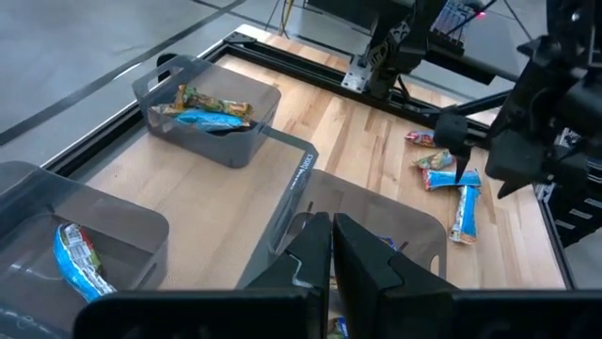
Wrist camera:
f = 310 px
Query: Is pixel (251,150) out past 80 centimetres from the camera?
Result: no
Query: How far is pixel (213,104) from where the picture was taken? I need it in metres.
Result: approximately 0.510 metres
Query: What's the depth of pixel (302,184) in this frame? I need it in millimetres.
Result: approximately 477 millimetres
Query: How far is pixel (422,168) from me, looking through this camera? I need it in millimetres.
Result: approximately 560 millimetres
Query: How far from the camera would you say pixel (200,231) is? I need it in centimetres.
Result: approximately 39.3 centimetres
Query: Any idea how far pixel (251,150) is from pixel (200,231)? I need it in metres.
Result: approximately 0.148 metres
